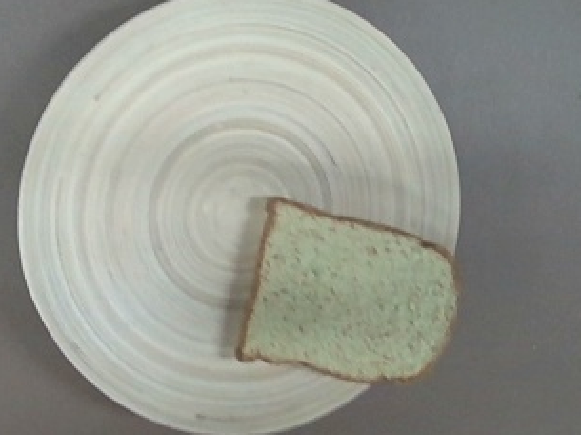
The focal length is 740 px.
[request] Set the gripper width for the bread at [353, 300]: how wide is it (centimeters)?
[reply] It's about 14.2 cm across.
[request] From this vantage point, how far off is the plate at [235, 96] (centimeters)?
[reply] Maybe 49.4 cm.
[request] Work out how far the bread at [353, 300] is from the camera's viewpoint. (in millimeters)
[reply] Looks like 517 mm.
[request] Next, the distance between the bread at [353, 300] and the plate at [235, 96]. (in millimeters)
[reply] That's roughly 162 mm.
